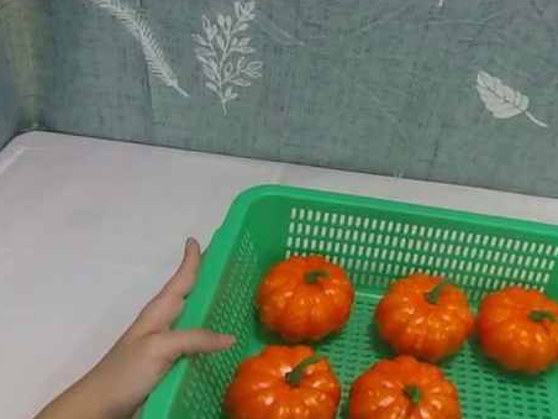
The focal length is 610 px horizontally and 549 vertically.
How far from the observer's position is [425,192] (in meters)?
0.704

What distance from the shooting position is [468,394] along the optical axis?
52.4 centimetres

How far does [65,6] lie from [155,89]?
0.126 metres

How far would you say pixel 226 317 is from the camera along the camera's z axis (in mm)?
505

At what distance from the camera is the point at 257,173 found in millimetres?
735

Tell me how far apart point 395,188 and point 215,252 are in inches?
11.47

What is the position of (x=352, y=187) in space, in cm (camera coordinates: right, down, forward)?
(8.5, -2.8, 71.2)

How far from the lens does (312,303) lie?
1.713ft

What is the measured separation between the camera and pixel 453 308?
52.2 cm

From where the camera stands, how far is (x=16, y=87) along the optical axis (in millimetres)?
719

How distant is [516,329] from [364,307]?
0.457ft

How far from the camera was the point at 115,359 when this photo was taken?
1.379 feet

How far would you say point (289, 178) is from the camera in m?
0.724

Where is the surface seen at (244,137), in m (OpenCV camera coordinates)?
(-0.040, -0.093, 0.716)

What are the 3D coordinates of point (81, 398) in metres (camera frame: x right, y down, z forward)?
(-0.115, 0.123, 0.409)

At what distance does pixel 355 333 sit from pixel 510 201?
0.287m

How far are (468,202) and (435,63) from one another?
192mm
